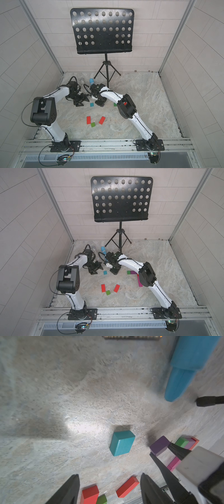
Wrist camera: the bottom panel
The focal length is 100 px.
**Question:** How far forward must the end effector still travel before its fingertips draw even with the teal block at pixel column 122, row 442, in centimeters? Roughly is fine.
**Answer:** ~4 centimeters

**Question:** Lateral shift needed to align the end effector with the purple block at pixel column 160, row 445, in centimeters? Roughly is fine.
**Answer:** Right by 9 centimeters

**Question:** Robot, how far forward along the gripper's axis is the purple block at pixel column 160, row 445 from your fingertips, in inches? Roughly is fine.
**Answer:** ~3 inches

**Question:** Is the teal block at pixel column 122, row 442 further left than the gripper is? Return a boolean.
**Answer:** False

